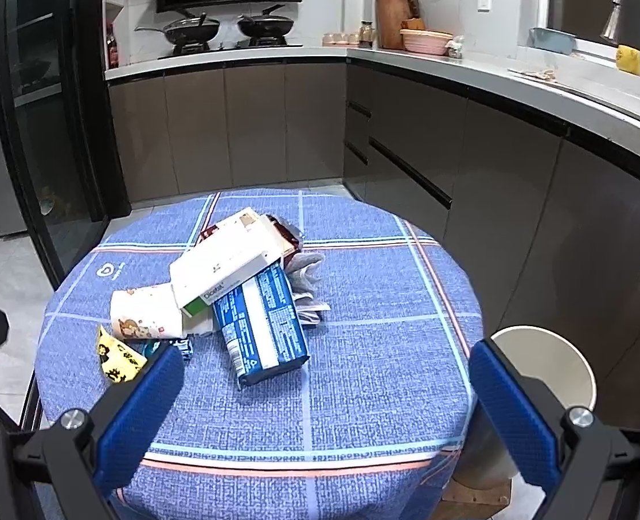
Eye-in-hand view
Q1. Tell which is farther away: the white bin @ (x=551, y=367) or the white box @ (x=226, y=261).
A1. The white bin.

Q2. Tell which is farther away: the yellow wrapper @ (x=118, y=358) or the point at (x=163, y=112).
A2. The point at (x=163, y=112).

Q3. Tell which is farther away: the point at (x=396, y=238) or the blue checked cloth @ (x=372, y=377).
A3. The point at (x=396, y=238).

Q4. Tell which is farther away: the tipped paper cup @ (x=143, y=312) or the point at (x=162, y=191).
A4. The point at (x=162, y=191).

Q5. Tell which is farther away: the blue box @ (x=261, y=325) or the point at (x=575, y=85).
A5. The point at (x=575, y=85).

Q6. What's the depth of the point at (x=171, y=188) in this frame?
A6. 1.794 m.

